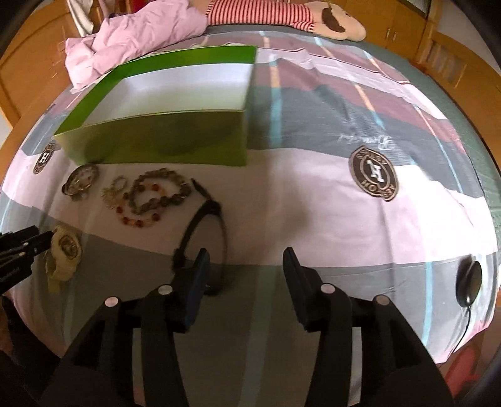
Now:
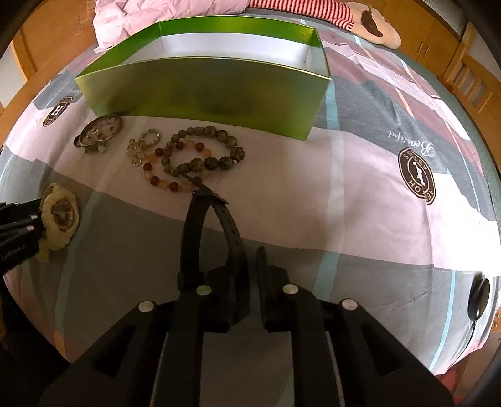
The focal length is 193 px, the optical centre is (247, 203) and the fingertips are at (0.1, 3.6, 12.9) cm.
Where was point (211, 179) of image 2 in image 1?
[167, 213]
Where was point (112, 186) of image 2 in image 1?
[95, 228]
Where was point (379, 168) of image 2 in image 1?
[326, 177]
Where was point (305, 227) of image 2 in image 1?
[244, 247]
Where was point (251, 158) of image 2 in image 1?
[197, 191]
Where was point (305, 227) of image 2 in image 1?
[243, 247]
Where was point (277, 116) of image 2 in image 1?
[216, 150]
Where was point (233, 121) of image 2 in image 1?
[182, 160]
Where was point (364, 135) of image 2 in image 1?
[310, 146]
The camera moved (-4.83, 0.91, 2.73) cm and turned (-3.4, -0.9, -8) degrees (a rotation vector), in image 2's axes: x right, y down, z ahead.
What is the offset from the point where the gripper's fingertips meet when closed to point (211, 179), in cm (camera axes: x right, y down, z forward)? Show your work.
Same point in image 1: (167, 213)
Lens distortion: too large to triangulate
Depth by eye ~ 15.1 cm
Right of the camera = (x - centre x) * depth / focal length = (211 - 247) * 15.1 / 193 = -2.8 cm
Down from the camera = (y - centre y) * depth / focal length = (179 - 203) * 15.1 / 193 = -1.9 cm
Offset = (right, down, depth) - fingertips = (-2.8, -1.9, 15.1) - (0.1, 3.6, 12.9) = (-2.9, -5.5, 2.2) cm
Would closing now pinch that exact spot? no
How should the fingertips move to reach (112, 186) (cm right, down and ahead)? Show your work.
Same point in image 1: (95, 228)
Lens distortion: too large to triangulate
Depth by eye ~ 14.4 cm
Right of the camera ~ -12.3 cm
Down from the camera ~ -1.6 cm
Offset = (right, down, depth) - fingertips = (-12.3, -1.6, 14.4) - (0.1, 3.6, 12.9) = (-12.4, -5.2, 1.5) cm
Would closing now pinch that exact spot? no
